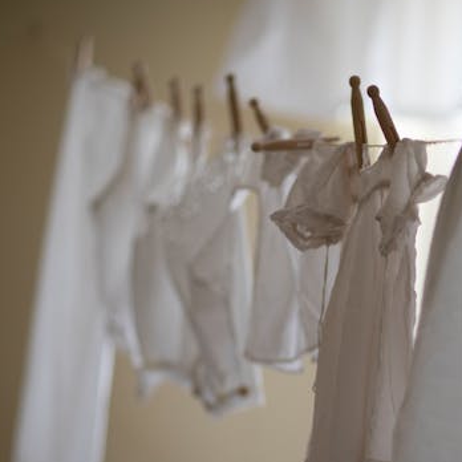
camera to the wooden clothespin at (357, 118) distance pls
I need it in m.
approx. 1.94 m

Could you check if point (227, 379) is closer to the camera than 1.3 m? Reply YES or NO.
NO

distance from point (227, 379) to the wooden clothespin at (357, 118), in m?
approx. 0.47 m

Tell me the distance from the viewpoint to the hanging laundry at (68, 368). I need it in m.
approx. 2.56 m

Is the delicate lace garment at (365, 341) nearer to the camera than point (390, 49), or the other way round?
the delicate lace garment at (365, 341)

What is the distance between the camera and point (36, 400), in m?
approx. 2.57 m

Estimate, in the real 3D scene, the distance from the hanging laundry at (68, 368) to the delicate lace garment at (365, 341). I need it in m.
approx. 0.82 m

